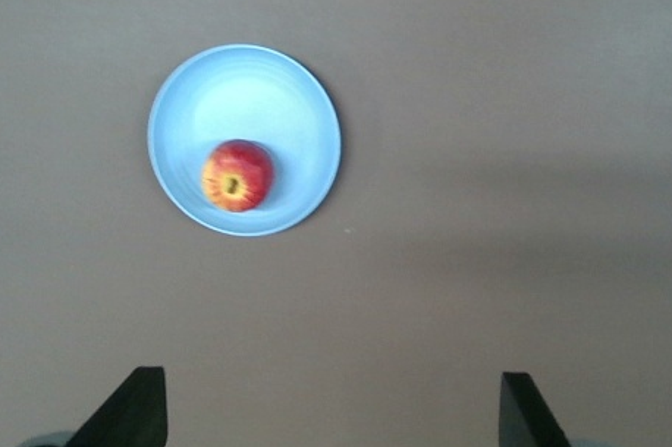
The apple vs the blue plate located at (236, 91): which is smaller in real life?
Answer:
The apple.
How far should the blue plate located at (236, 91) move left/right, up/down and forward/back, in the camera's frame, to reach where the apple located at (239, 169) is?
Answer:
Right: 0.5 inches; down: 3.3 inches; back: 1.6 inches.
